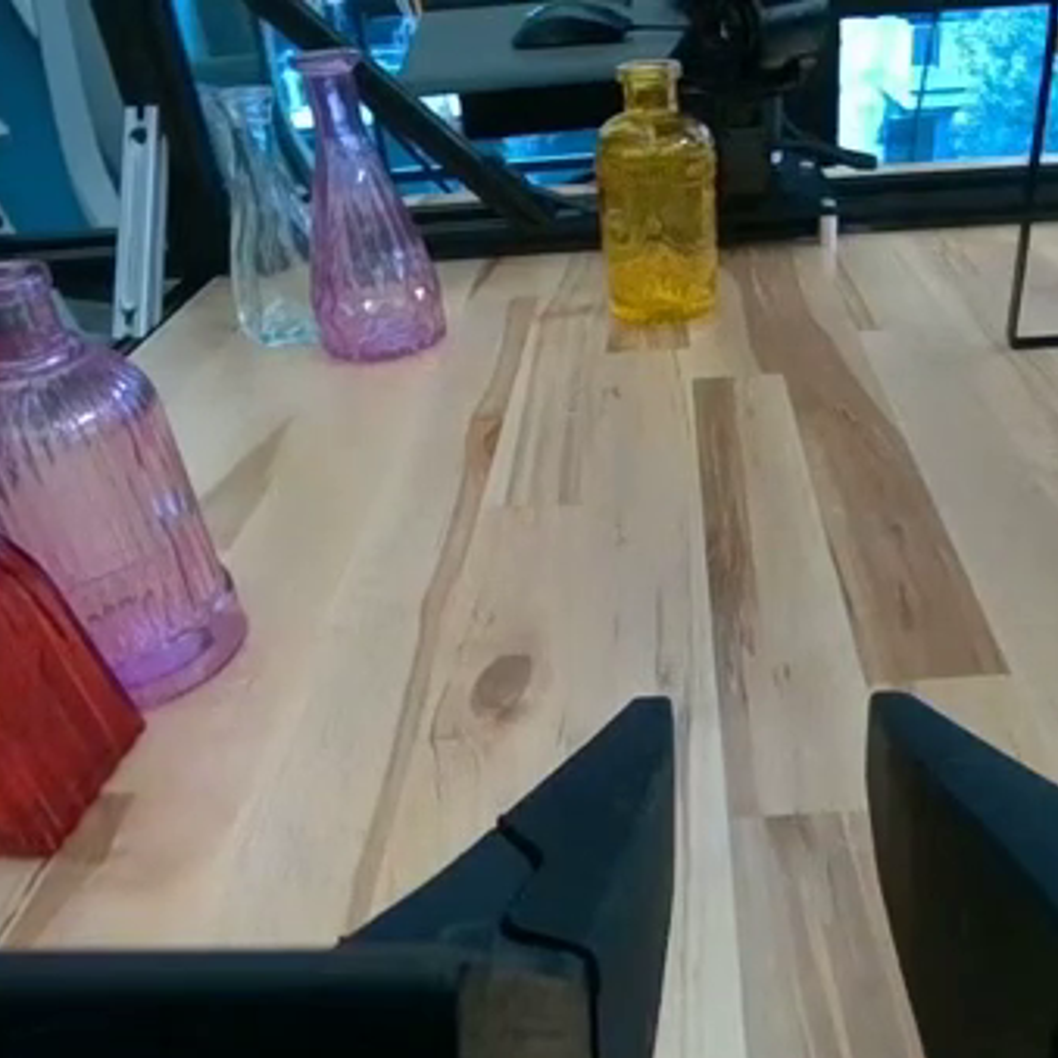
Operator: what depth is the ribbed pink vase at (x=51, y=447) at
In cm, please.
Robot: 27.3 centimeters
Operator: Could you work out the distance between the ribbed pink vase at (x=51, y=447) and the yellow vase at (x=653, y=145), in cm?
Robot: 34.5 centimeters
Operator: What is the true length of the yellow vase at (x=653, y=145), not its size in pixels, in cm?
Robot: 13.0 centimeters
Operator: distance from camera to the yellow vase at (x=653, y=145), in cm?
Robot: 51.9 centimeters
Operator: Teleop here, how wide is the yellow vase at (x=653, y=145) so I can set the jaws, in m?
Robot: 0.059 meters
